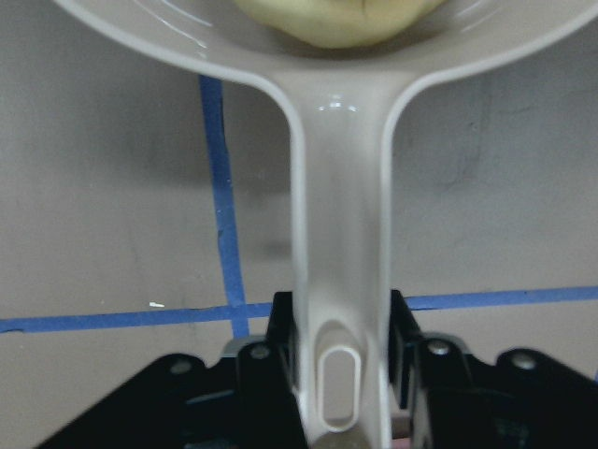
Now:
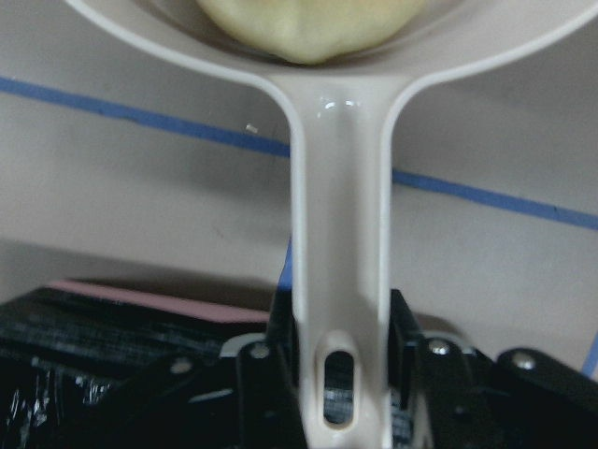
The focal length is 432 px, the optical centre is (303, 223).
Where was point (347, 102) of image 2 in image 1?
moved
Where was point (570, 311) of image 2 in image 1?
hidden
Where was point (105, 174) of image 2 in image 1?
out of view
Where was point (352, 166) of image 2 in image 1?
moved
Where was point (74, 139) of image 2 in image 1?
out of view
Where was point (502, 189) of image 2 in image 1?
[457, 290]
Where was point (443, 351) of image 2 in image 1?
on the gripper
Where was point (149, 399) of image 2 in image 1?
on the gripper
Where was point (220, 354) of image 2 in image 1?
on the gripper
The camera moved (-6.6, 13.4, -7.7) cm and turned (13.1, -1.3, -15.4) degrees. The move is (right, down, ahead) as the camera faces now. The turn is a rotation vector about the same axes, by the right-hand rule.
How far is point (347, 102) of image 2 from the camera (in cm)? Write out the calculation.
Match in image 1: it moved, so can't triangulate
Depth by eye ≈ 14.3 cm
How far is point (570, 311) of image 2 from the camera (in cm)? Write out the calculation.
Match in image 1: hidden, so can't triangulate
Depth by eye ≈ 30.0 cm
